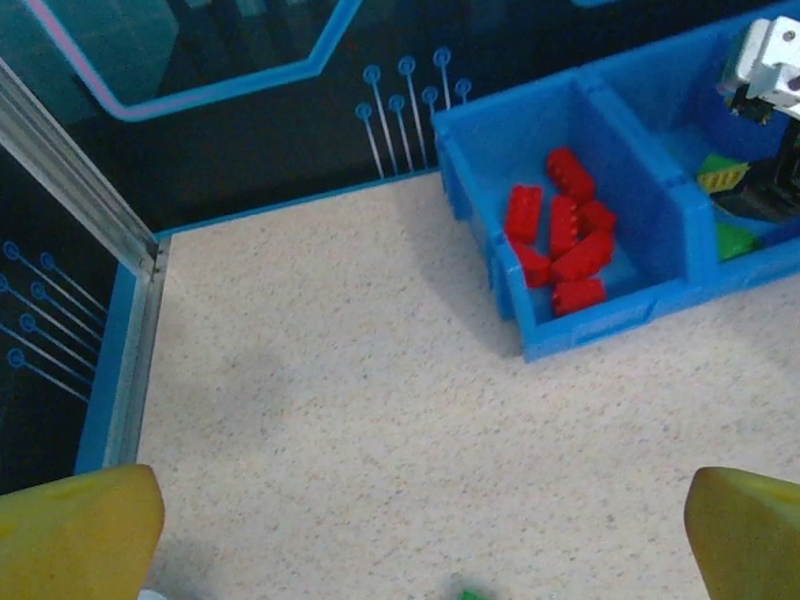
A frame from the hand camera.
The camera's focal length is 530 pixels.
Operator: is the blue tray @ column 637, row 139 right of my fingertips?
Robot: Yep.
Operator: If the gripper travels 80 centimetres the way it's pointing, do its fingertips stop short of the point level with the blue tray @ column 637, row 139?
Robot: Nope.
